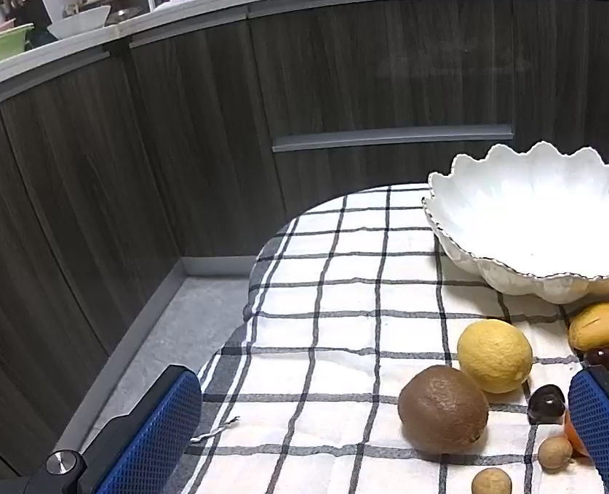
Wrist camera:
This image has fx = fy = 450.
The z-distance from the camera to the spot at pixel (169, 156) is 119.2 cm.
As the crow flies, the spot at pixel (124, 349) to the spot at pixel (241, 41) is 82.4 cm.
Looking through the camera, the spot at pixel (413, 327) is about 39.6 cm away.
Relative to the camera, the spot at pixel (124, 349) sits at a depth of 110.0 cm.
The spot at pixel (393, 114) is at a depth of 99.4 cm.
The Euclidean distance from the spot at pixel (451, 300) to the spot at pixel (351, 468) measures 20.2 cm.
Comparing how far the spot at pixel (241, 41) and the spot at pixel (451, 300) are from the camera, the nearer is the spot at pixel (451, 300).
